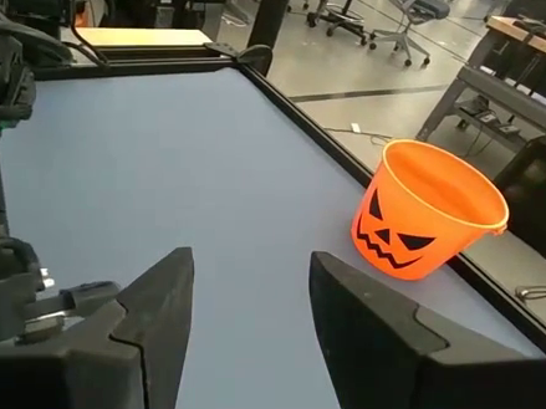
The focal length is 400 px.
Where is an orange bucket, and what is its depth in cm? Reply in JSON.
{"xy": [427, 213], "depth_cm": 41.3}
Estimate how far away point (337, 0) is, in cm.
446.8
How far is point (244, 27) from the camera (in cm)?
342.0
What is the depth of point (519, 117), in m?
2.358
